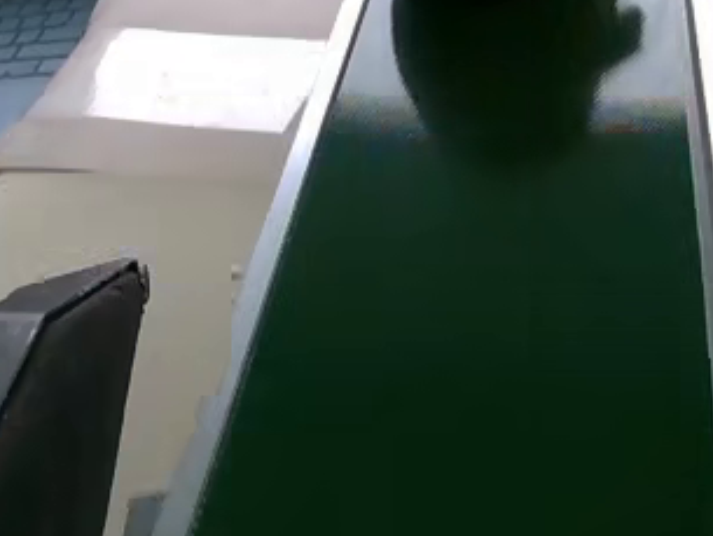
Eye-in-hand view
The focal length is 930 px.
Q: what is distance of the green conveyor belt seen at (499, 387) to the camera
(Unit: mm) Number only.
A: 143
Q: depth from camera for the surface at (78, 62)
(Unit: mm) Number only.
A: 383
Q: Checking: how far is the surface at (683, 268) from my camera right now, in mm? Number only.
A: 154
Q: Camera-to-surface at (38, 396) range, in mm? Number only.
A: 74
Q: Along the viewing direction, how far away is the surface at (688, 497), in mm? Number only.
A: 123
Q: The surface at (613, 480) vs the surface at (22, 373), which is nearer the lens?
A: surface at (22, 373)
